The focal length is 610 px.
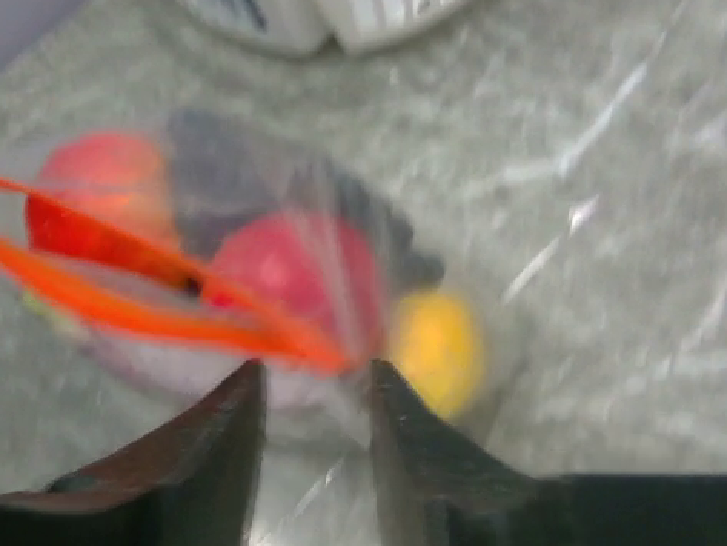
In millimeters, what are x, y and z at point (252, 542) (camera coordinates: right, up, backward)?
(-63, -152, -332)

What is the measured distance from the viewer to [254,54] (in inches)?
19.92

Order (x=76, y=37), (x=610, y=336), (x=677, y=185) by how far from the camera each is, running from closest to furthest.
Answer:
1. (x=610, y=336)
2. (x=677, y=185)
3. (x=76, y=37)

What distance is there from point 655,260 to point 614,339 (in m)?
0.055

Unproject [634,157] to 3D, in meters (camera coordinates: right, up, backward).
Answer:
(0.171, 0.073, -0.392)

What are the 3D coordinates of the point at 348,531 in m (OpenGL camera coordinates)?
(-0.008, -0.141, -0.325)

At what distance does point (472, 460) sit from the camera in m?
0.085

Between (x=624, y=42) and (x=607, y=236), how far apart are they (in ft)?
0.509

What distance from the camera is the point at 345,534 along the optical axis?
0.324 m

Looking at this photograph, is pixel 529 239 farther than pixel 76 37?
No

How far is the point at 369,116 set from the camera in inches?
17.76

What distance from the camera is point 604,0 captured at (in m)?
0.454

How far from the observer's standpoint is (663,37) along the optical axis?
1.408 feet

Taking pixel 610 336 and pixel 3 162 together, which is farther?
pixel 3 162

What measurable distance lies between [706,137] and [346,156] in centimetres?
23.2

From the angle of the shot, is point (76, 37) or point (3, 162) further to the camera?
point (76, 37)

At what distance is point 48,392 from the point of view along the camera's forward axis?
0.402 m

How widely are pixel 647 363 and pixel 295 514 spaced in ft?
0.695

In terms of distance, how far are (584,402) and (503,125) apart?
19.6 cm

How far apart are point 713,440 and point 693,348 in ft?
0.164

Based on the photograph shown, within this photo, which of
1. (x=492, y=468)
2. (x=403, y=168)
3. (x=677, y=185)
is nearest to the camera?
(x=492, y=468)

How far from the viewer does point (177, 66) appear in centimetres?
52.0

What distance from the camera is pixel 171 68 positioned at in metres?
0.520
